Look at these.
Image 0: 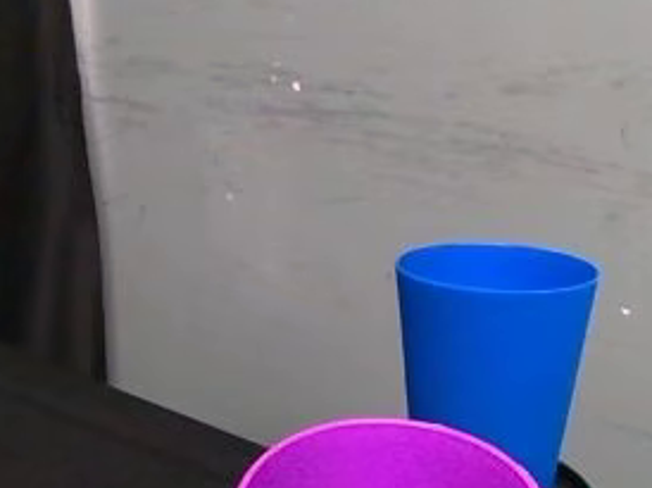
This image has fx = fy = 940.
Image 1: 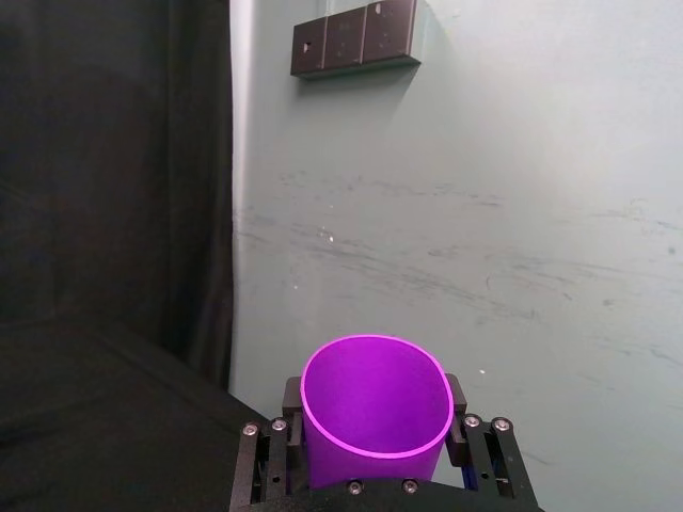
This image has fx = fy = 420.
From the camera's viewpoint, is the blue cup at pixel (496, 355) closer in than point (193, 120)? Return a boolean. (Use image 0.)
true
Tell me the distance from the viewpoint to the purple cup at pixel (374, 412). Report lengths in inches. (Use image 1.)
6.7
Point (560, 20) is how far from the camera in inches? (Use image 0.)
27.0
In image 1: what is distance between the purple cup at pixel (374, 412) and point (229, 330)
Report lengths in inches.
34.6
